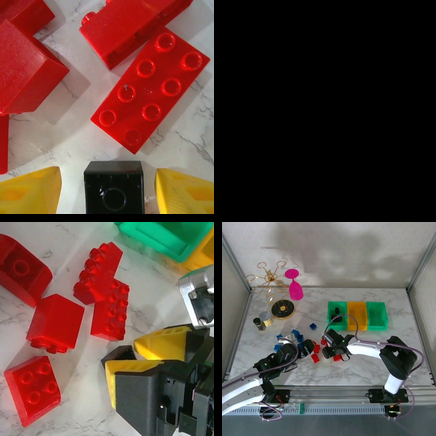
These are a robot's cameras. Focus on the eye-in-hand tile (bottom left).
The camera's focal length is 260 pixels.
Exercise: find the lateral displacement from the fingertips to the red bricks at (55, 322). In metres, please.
0.044 metres left
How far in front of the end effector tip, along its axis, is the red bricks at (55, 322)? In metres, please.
about 0.099 metres
